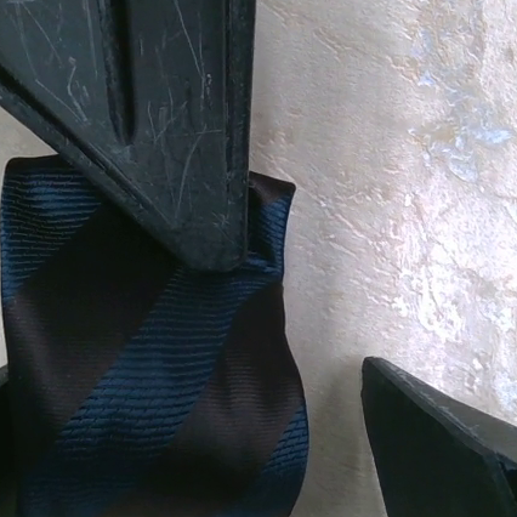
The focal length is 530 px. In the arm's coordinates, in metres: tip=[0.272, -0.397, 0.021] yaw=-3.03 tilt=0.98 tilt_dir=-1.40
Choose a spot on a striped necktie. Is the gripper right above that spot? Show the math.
Striped necktie: pixel (159, 414)
Going straight down, the gripper lands at: (203, 368)
Gap right in the image ≈ -0.002 m
Gap up in the image ≈ -0.008 m
Image right, in the arm's axes = (cos(yaw), sin(yaw)) = (cos(-3.03), sin(-3.03)) = (-0.994, -0.111)
Image up, in the arm's axes = (-sin(yaw), cos(yaw)) = (0.111, -0.994)
Move = gap right * image right + gap up * image up = -0.002 * (-0.994, -0.111) + (-0.008) * (0.111, -0.994) = (0.001, 0.008) m
Target = tip + move = (0.272, -0.397) + (0.001, 0.008) = (0.273, -0.389) m
Distance to move = sqrt(0.001^2 + 0.008^2) = 0.008 m
Lined up (within 0.02 m)? 0.008 < 0.02, so yes
